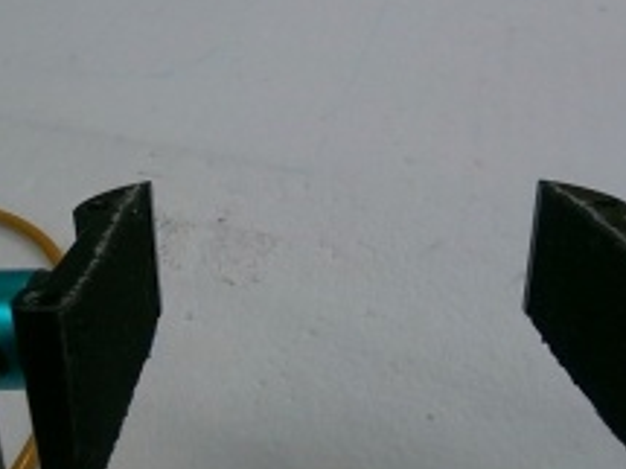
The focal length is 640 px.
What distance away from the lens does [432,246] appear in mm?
198

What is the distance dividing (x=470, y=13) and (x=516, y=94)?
0.071 metres

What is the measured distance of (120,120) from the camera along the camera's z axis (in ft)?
0.866

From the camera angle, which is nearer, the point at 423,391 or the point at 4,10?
the point at 423,391

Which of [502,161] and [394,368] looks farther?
[502,161]

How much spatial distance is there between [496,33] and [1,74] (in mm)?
239

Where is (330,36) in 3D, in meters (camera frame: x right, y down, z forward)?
(0.008, -0.094, 0.296)

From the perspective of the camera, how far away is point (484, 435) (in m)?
0.156

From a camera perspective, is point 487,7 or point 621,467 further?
point 487,7

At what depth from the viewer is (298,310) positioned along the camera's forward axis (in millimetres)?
186

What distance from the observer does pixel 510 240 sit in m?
0.197

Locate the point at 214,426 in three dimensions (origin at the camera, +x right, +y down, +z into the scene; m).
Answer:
(-0.025, 0.049, 0.163)

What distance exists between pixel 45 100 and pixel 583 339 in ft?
0.850

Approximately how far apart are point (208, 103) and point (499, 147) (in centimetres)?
12.0

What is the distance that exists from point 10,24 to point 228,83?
16.1cm

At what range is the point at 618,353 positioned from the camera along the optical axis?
3.42 inches

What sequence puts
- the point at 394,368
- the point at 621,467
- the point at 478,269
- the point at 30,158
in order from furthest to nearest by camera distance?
the point at 30,158
the point at 478,269
the point at 394,368
the point at 621,467

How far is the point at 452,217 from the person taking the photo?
207 millimetres

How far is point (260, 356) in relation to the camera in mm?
177

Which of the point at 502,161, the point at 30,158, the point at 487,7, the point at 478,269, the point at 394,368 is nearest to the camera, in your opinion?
the point at 394,368

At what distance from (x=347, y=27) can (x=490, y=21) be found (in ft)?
0.216

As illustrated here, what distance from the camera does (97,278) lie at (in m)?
0.077

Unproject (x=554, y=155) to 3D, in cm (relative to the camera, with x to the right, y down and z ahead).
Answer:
(8.3, -2.7, 22.2)
